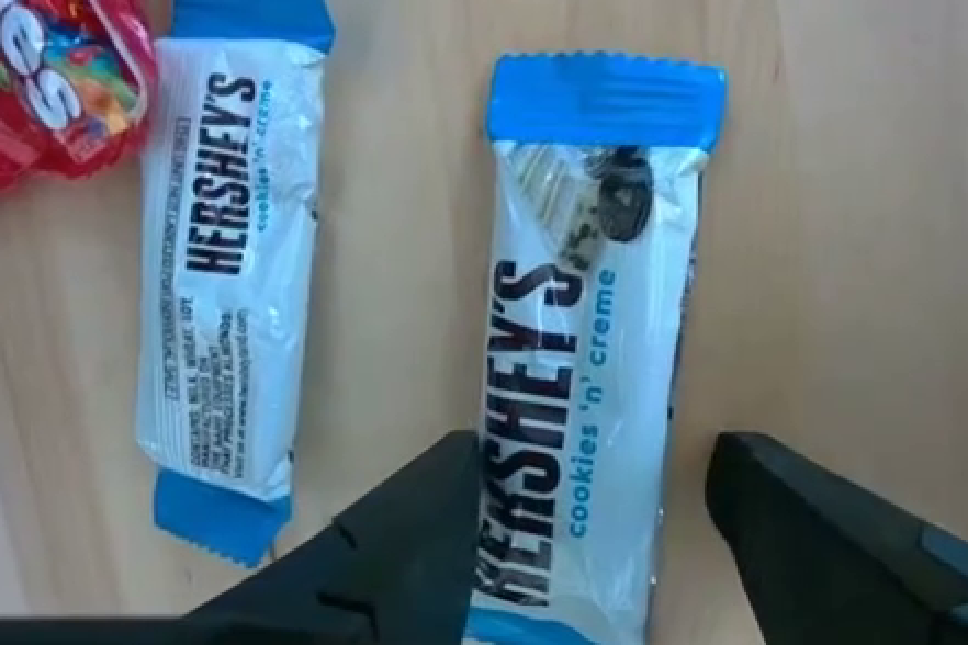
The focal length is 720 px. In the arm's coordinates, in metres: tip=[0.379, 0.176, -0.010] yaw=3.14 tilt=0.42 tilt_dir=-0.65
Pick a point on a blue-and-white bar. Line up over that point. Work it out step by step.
Blue-and-white bar: pixel (587, 345)
Where the gripper would land: (624, 472)
Offset right in the picture ≈ -0.003 m
Offset up in the picture ≈ 0.021 m
Picture right, in the arm's axes = (cos(yaw), sin(yaw)) = (cos(3.14), sin(3.14)) = (-1.000, 0.002)
Picture up, in the arm's axes = (-sin(yaw), cos(yaw)) = (-0.002, -1.000)
Move = offset right × picture right + offset up × picture up = -0.003 × (-1.000, 0.002) + 0.021 × (-0.002, -1.000) = (0.003, -0.021) m
New position = tip + move = (0.379, 0.176) + (0.003, -0.021) = (0.382, 0.155) m
Distance to move = √(0.003² + (-0.021)²) = 0.021 m
Lined up before the move (within 0.02 m)? 0.021 ≥ 0.02, so no
